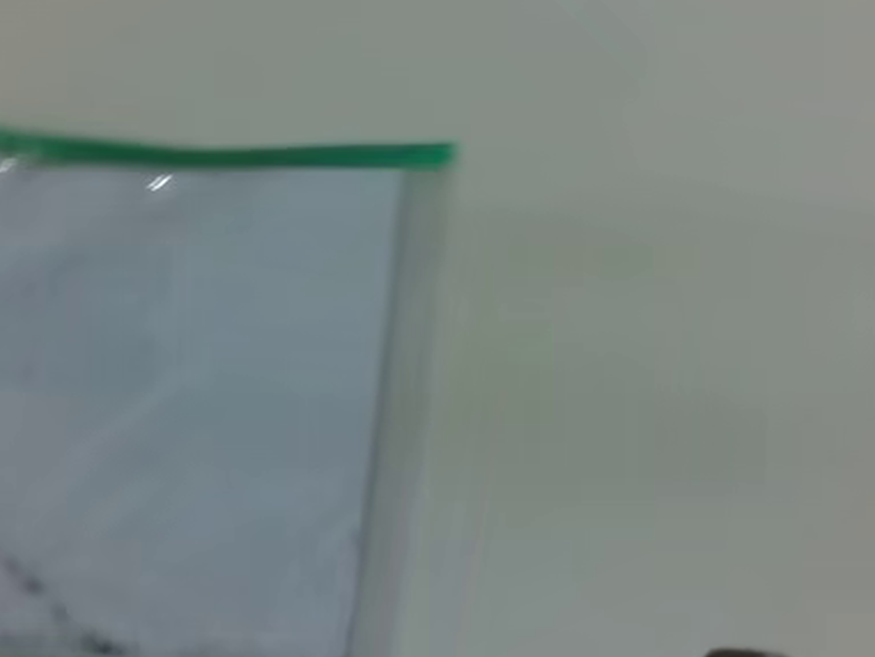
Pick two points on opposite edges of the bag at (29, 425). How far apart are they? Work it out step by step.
True span ≈ 20.9 cm
Edges: (9, 655), (56, 138)
Span in pixels = √((56 − 9)² + (655 − 138)²) = 519 px
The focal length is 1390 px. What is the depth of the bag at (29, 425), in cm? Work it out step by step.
Distance from the camera = focal length × true span ÷ span in pixels = 1390 × 20.9 ÷ 519 = 56.0 cm
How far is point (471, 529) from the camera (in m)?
0.50
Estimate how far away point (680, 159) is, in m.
0.55
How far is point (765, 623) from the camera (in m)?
0.47
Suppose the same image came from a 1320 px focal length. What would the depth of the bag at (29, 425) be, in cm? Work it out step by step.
Distance from the camera = focal length × true span ÷ span in pixels = 1320 × 20.9 ÷ 519 = 53.2 cm
